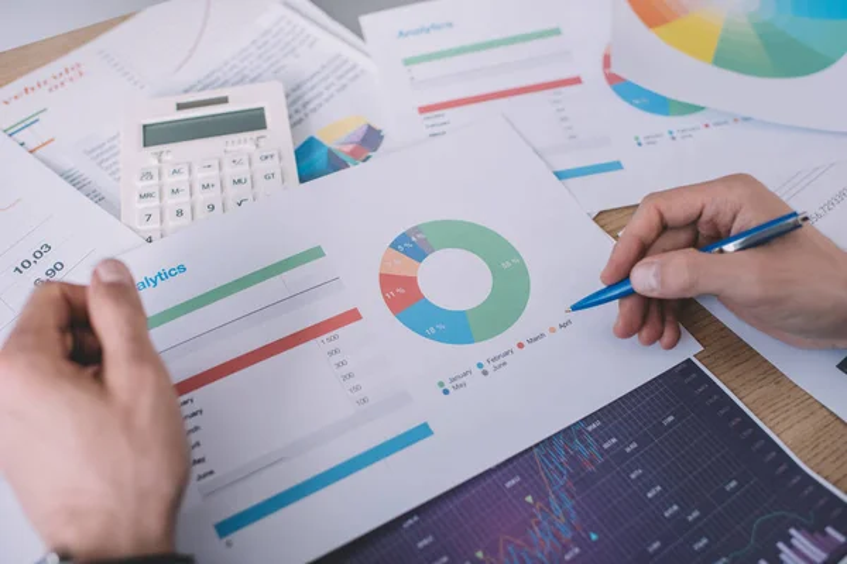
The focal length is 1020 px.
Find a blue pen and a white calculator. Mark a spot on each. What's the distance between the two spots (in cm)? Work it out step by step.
Blue pen: at (715, 248), depth ≈ 55.3 cm
White calculator: at (203, 157), depth ≈ 62.9 cm
Offset in the image plane ≈ 30.0 cm
Depth offset = 62.9 - 55.3 = 7.6 cm
Straight-line distance = √(offset in the image plane² + depth offset²) = √(30.0² + 7.6²) = 30.9 cm
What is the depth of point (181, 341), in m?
0.549
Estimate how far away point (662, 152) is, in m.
0.649
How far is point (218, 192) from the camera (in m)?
0.614
